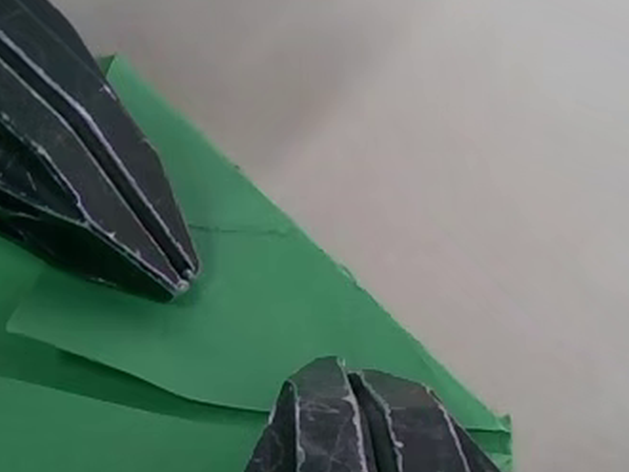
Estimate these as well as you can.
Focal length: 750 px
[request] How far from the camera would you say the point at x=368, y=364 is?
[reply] Roughly 0.110 meters from the viewpoint.
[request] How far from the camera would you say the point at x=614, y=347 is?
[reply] Roughly 0.116 meters from the viewpoint.
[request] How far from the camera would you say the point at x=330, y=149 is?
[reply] Roughly 0.142 meters from the viewpoint.
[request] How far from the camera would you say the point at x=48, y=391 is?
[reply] Roughly 0.107 meters from the viewpoint.
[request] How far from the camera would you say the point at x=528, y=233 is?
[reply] Roughly 0.130 meters from the viewpoint.
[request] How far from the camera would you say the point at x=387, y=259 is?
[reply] Roughly 0.126 meters from the viewpoint.
